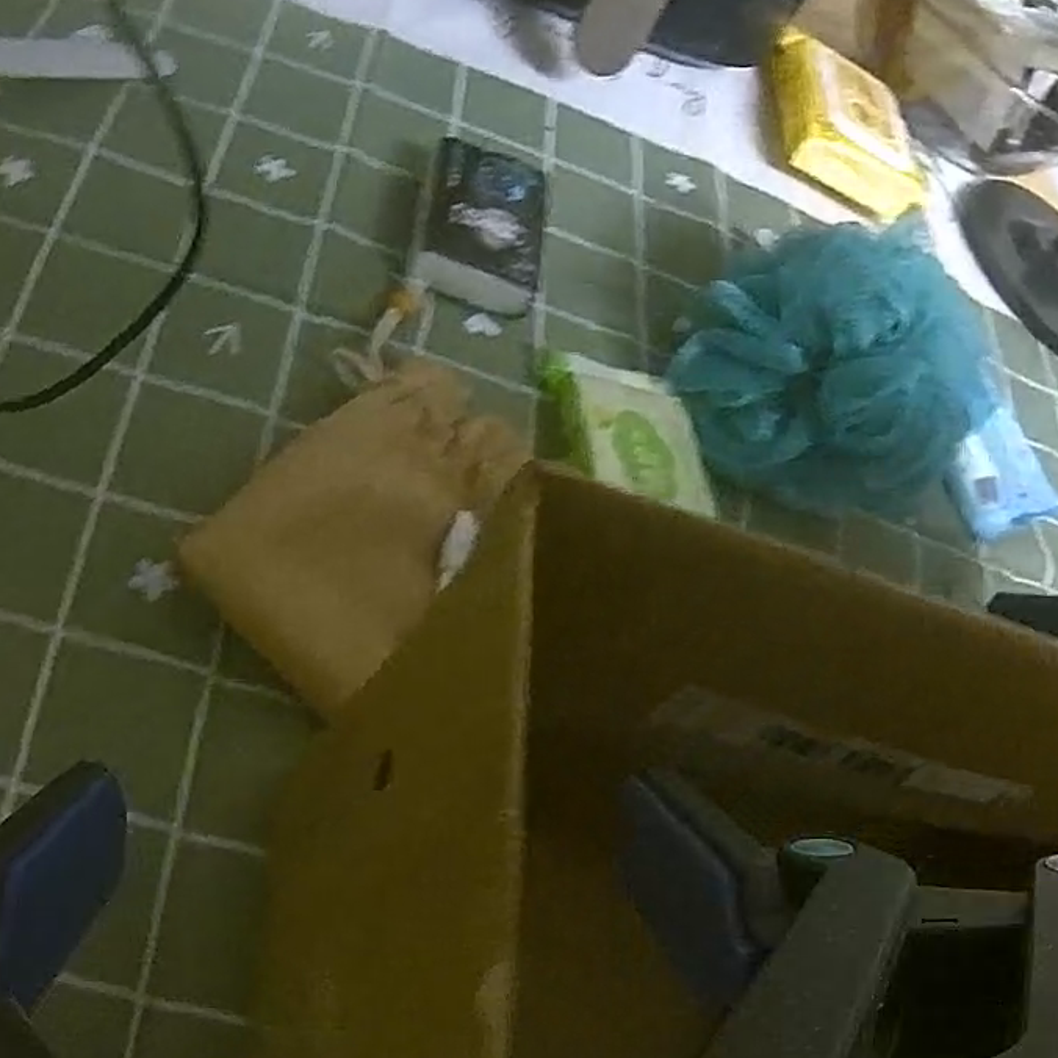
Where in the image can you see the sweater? Sweater not visible
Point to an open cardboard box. (x=777, y=714)
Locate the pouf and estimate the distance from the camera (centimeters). (x=828, y=362), 42 centimeters
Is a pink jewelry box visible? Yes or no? No
